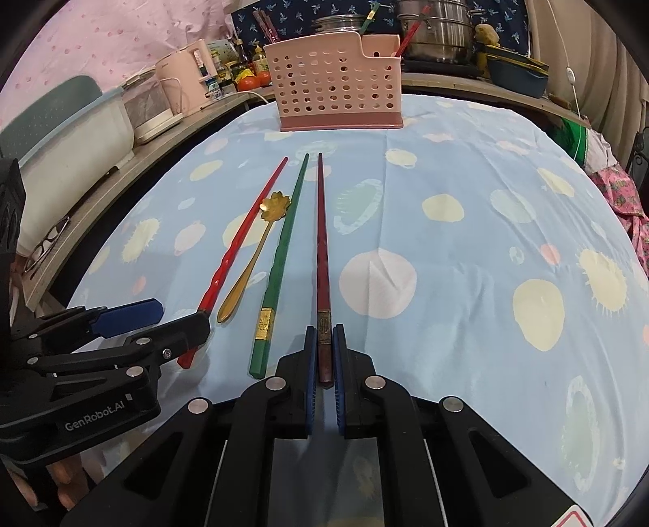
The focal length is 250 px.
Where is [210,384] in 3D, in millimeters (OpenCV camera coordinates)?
(-64, 62, 119)

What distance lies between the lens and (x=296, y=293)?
14.9 cm

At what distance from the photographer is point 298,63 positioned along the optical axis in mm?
250

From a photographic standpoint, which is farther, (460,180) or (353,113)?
(353,113)

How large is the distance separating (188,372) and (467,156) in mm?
313

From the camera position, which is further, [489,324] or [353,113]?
[353,113]

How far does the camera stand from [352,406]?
0.066 meters

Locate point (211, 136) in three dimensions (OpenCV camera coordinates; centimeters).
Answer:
(-23.4, -27.9, 42.1)

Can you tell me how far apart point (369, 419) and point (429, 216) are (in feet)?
0.498

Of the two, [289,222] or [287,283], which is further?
[289,222]

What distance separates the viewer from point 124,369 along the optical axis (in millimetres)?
63

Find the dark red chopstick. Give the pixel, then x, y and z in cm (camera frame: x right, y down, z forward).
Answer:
(322,235), at (-0.3, -2.6, 17.3)

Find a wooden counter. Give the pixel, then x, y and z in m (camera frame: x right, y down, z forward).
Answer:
(123, 181), at (-0.341, -0.153, 0.299)

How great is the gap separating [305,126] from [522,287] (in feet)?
1.118

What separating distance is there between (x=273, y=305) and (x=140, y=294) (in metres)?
0.133

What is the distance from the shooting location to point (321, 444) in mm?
93

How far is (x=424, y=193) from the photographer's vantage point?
0.189 meters

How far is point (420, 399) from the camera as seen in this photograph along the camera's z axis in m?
0.069

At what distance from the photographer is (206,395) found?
0.115 m
